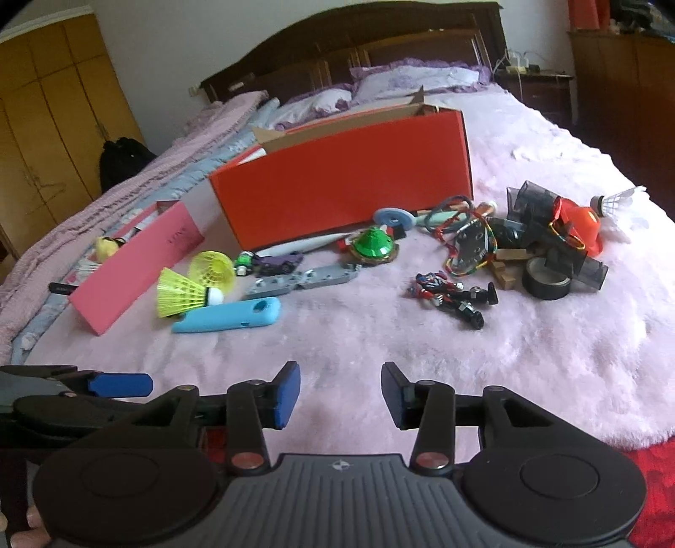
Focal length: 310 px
**Question:** Distance of pixel (146, 164) from the lens? No need to be exact. Write numbers in words.
**Answer:** two hundred twenty-one centimetres

**Question:** Can you tell how far pixel (238, 57) is from the camera? No need to be exact. Write numbers in words.
**Answer:** one hundred seventy-one centimetres

**Question:** How much more distant than pixel (607, 237) is pixel (167, 141)? No need to be exact. Write numbers in words.
**Answer:** two hundred four centimetres

**Question:** dist pixel (146, 164) to pixel (607, 237)? No need to be exact. Write numbers in words.
**Answer:** three hundred one centimetres

